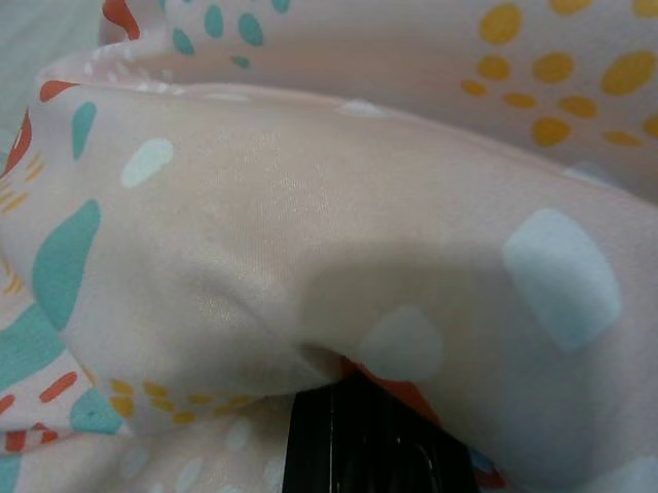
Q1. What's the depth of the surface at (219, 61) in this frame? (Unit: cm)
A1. The surface at (219, 61) sits about 9.4 centimetres away.

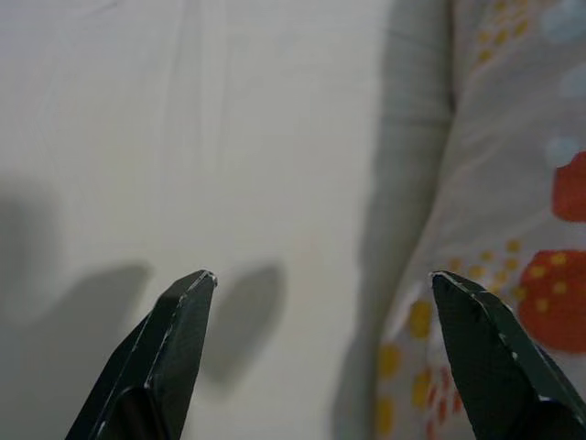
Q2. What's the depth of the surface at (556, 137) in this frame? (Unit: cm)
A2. The surface at (556, 137) sits about 15.4 centimetres away.

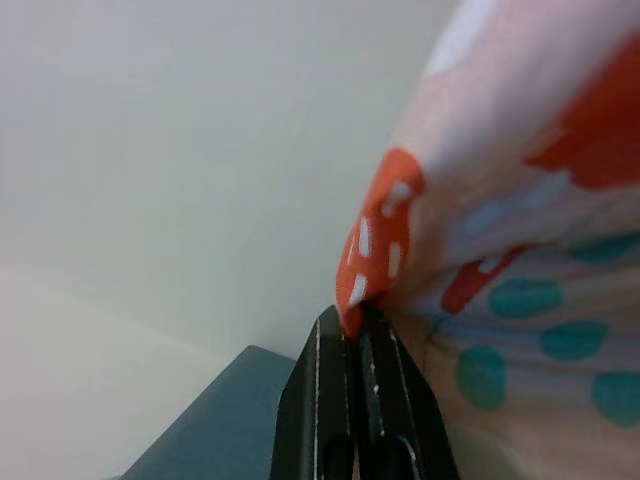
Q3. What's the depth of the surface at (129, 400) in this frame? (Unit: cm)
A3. The surface at (129, 400) sits about 75.7 centimetres away.

